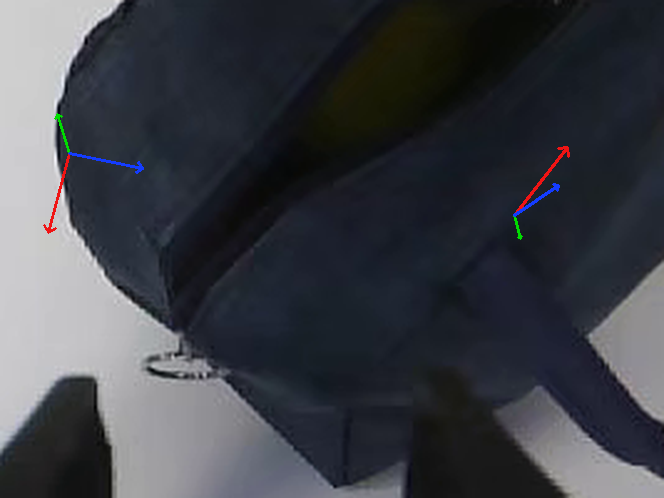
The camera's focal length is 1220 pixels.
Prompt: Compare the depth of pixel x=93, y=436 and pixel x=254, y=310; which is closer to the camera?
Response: Pixel x=93, y=436 is nearer.

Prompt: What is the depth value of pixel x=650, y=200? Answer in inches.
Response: I'd say 13.0 inches.

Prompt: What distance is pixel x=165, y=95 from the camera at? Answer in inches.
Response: Estimated at 11.2 inches.

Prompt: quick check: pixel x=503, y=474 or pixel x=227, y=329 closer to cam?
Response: Pixel x=503, y=474, by the look of it.

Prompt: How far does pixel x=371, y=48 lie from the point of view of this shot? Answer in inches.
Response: 11.5 inches from the camera.

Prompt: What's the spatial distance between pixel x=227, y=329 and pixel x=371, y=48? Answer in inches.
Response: Best guess: 3.0 inches.

